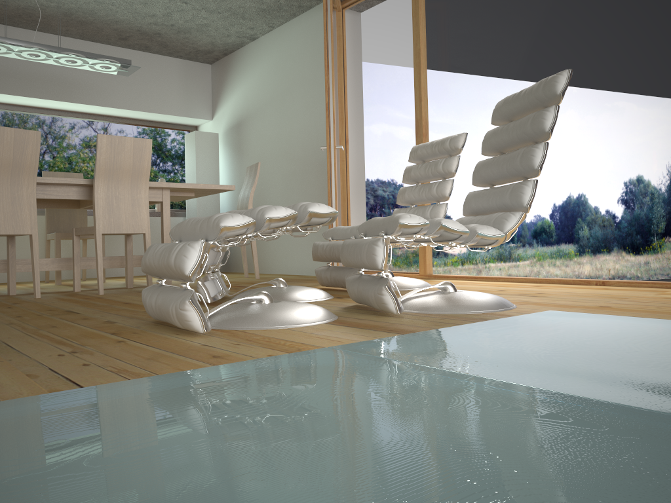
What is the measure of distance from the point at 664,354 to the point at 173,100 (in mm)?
6094

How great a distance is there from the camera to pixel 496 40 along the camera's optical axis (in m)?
3.95

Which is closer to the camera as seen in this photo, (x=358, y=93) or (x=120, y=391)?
(x=120, y=391)

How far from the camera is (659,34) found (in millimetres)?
3138

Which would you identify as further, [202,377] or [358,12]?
[358,12]

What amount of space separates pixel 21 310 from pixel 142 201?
1.29 meters

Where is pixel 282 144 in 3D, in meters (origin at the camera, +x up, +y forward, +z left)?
(0.88, 5.72, 0.53)

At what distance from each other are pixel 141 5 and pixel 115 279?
2.51 metres

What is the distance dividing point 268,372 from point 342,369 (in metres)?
0.16

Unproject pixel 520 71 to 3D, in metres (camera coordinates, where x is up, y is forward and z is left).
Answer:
(1.07, 3.80, -1.21)

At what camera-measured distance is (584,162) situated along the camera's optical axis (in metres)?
3.47

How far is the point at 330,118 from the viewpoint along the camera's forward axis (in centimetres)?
431

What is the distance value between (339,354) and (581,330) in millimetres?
787

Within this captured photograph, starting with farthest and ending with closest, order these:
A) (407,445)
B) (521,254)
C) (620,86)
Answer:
(521,254) > (620,86) > (407,445)

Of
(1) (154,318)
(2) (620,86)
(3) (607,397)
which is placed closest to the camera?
(3) (607,397)

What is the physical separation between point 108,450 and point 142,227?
3.25 metres

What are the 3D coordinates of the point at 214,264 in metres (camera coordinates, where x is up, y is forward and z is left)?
(-0.16, 2.95, 0.61)

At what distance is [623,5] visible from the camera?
129 inches

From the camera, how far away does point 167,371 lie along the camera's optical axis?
52.0 inches

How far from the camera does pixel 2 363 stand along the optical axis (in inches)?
57.7

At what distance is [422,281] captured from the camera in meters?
3.60

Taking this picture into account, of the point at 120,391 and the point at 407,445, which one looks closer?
the point at 407,445

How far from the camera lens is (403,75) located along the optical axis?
66.2 ft
